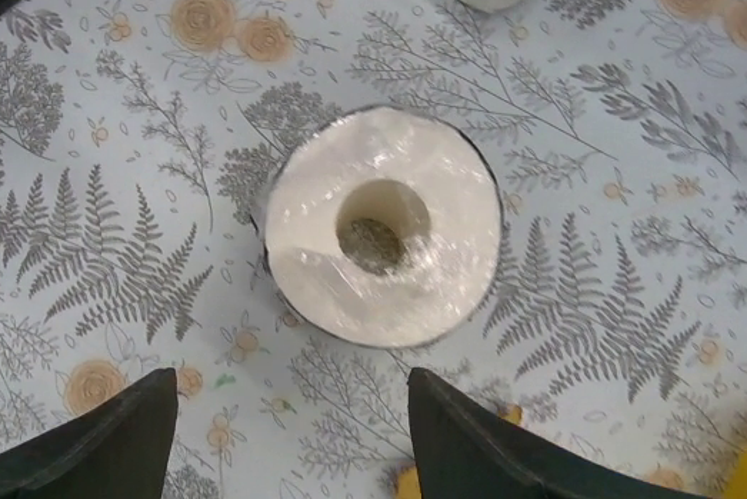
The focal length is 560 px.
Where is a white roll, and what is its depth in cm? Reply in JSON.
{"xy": [399, 169], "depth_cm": 23.0}
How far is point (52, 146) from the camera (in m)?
0.35
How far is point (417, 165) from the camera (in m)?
0.23
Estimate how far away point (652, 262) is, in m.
0.32
